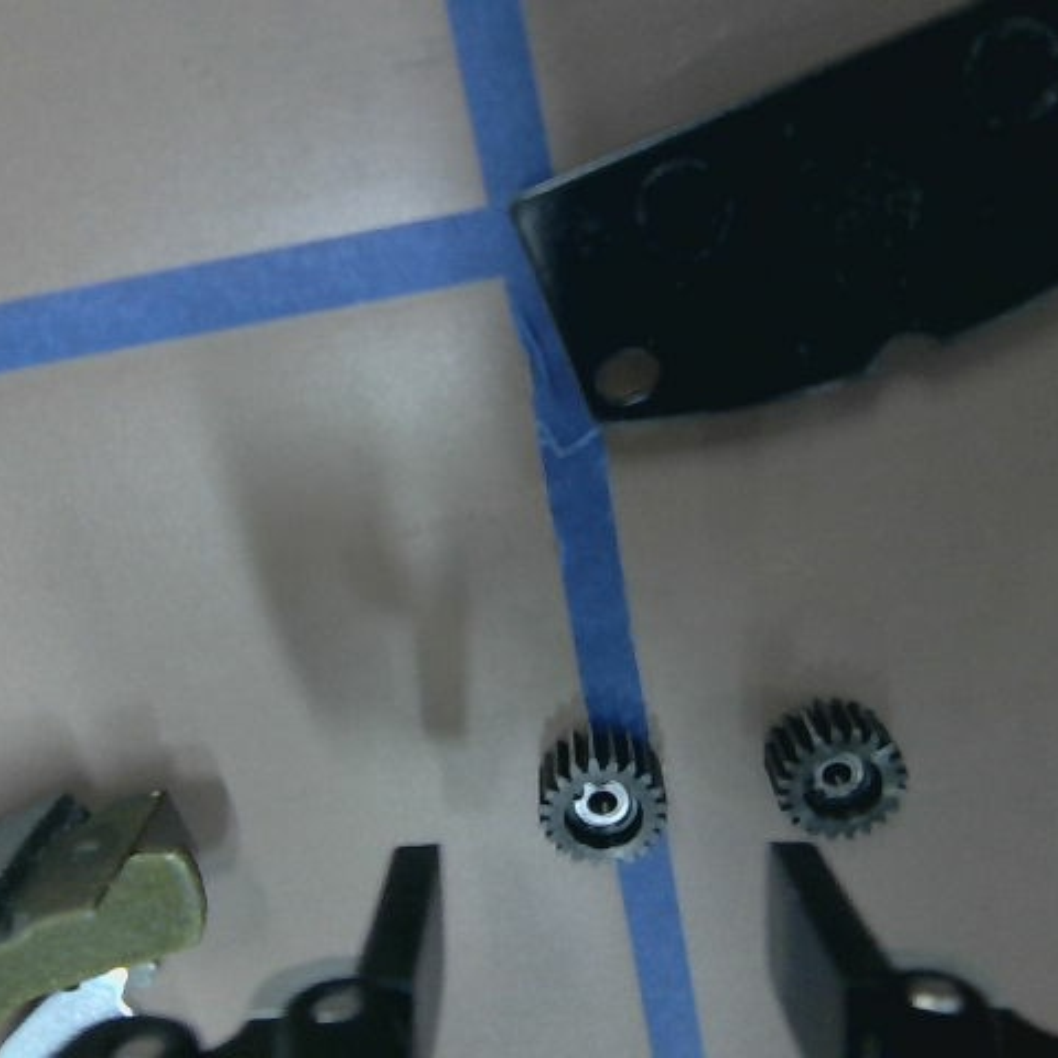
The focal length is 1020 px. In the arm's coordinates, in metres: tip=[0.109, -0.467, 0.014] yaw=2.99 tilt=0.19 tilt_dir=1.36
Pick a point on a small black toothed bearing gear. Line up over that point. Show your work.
Small black toothed bearing gear: at (605, 794)
Where the gripper would land: (597, 841)
Offset right in the image ≈ 0.001 m
Offset up in the image ≈ 0.007 m
Image right, in the arm's axes = (cos(yaw), sin(yaw)) = (cos(2.99), sin(2.99)) = (-0.989, 0.151)
Image up, in the arm's axes = (-sin(yaw), cos(yaw)) = (-0.151, -0.989)
Move = offset right × image right + offset up × image up = 0.001 × (-0.989, 0.151) + 0.007 × (-0.151, -0.989) = (-0.002, -0.007) m
Goal = tip + move = (0.109, -0.467) + (-0.002, -0.007) = (0.107, -0.474) m
Length of the move = √((-0.002)² + (-0.007)²) = 0.007 m
Lined up already (within 0.02 m)? 0.007 < 0.02, so yes
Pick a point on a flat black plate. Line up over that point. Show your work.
Flat black plate: at (871, 210)
Where the gripper would land: (597, 841)
Offset right in the image ≈ 0.037 m
Offset up in the image ≈ 0.102 m
Image right, in the arm's axes = (cos(yaw), sin(yaw)) = (cos(2.99), sin(2.99)) = (-0.989, 0.151)
Image up, in the arm's axes = (-sin(yaw), cos(yaw)) = (-0.151, -0.989)
Move = offset right × image right + offset up × image up = 0.037 × (-0.989, 0.151) + 0.102 × (-0.151, -0.989) = (-0.052, -0.095) m
Goal = tip + move = (0.109, -0.467) + (-0.052, -0.095) = (0.057, -0.562) m
Length of the move = √((-0.052)² + (-0.095)²) = 0.108 m
Lined up already (within 0.02 m)? 0.108 ≥ 0.02, so no
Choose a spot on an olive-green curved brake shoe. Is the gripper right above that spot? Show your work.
Olive-green curved brake shoe: at (12, 951)
Where the gripper would land: (597, 841)
Offset right in the image ≈ -0.098 m
Offset up in the image ≈ -0.010 m
Image right, in the arm's axes = (cos(yaw), sin(yaw)) = (cos(2.99), sin(2.99)) = (-0.989, 0.151)
Image up, in the arm's axes = (-sin(yaw), cos(yaw)) = (-0.151, -0.989)
Move = offset right × image right + offset up × image up = -0.098 × (-0.989, 0.151) + (-0.010) × (-0.151, -0.989) = (0.098, -0.005) m
Goal = tip + move = (0.109, -0.467) + (0.098, -0.005) = (0.207, -0.472) m
Length of the move = √(0.098² + (-0.005)²) = 0.098 m
Lined up (within 0.02 m)? 0.098 ≥ 0.02, so no
